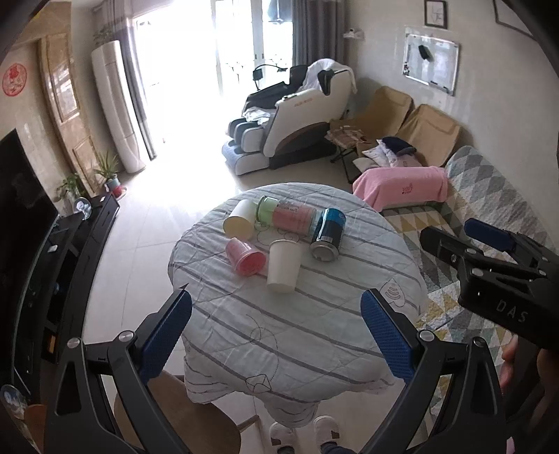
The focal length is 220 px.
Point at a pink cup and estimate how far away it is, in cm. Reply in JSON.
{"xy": [245, 257], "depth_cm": 39.5}
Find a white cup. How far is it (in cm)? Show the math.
Position in the image: (284, 265)
Endpoints: (279, 292), (288, 240)
Size in the image = √((288 − 279)² + (292 − 240)²) = 53 px
Physical size ≈ 9.9 cm
Depth = focal length × physical size ÷ size in the image = 220 × 9.9 ÷ 53 = 41.1 cm
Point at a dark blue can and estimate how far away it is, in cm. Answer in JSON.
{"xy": [327, 234], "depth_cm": 43.1}
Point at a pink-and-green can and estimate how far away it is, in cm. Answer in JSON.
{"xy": [288, 217], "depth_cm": 47.6}
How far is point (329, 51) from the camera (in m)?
1.884
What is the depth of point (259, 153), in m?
1.851
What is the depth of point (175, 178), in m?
2.001
